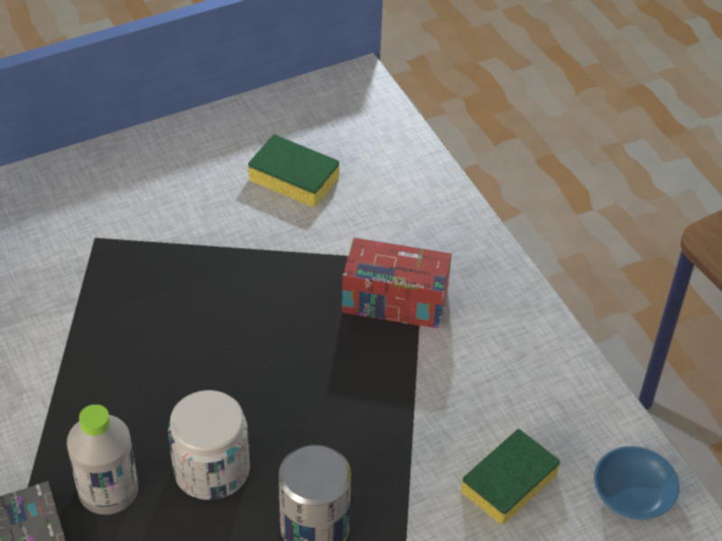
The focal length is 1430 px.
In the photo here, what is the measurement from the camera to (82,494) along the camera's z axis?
60.42 inches

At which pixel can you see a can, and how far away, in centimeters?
(314, 495), 144.3 centimeters

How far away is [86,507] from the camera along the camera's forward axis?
5.092 feet

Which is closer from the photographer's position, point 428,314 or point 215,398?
point 215,398

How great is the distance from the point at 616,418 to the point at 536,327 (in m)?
0.157

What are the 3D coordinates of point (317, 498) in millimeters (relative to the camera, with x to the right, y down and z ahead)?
(-44, 230, 1441)

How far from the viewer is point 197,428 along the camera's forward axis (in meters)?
1.508

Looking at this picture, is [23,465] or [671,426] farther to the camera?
[671,426]

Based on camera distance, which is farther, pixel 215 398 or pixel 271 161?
pixel 271 161

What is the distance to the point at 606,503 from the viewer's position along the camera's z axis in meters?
1.547

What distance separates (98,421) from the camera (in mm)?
1464

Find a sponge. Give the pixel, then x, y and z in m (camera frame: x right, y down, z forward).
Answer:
[293, 170], at (-0.088, -0.130, 1.860)

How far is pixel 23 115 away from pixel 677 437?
4.540 ft

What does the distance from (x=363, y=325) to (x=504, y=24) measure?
1837mm

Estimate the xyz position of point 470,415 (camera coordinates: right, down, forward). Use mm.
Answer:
(126, 167, 1648)

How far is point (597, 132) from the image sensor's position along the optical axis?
317.4 centimetres

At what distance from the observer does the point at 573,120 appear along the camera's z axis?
319.9cm

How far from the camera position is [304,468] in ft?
4.803

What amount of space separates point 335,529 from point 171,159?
0.639 metres
